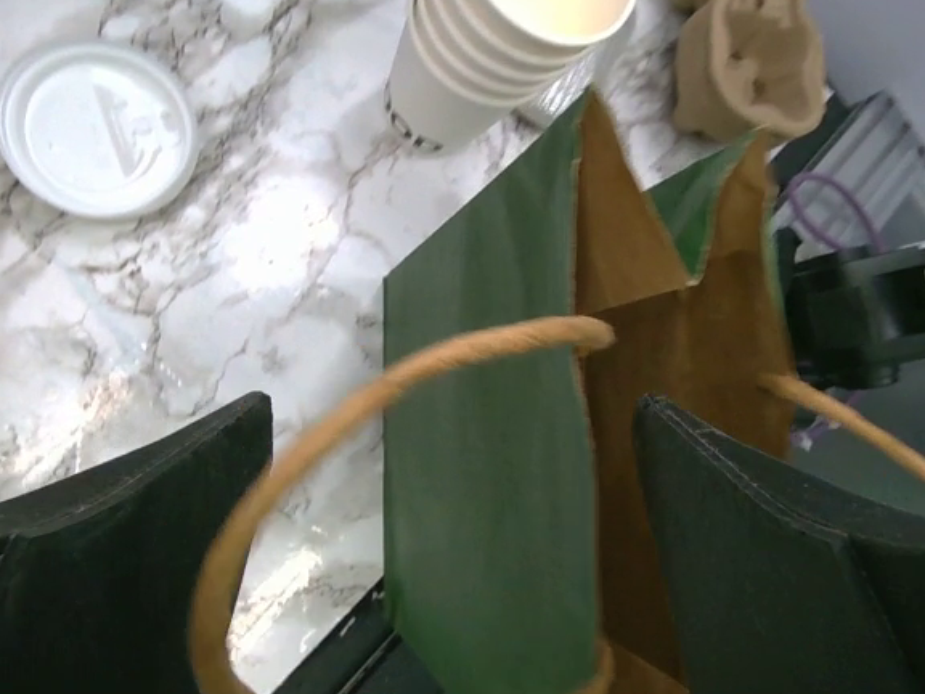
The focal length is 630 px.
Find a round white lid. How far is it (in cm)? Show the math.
Pixel: (95, 127)
Endpoints: (95, 40), (95, 219)
Apparent span = 219 - 40 = 179 px
Actual span ≈ 9.6 cm
Depth = focal length × actual span / apparent span = 630 × 9.6 / 179 = 33.8 cm
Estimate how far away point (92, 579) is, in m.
0.079
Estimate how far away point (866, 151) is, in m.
0.595
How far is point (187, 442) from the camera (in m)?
0.108
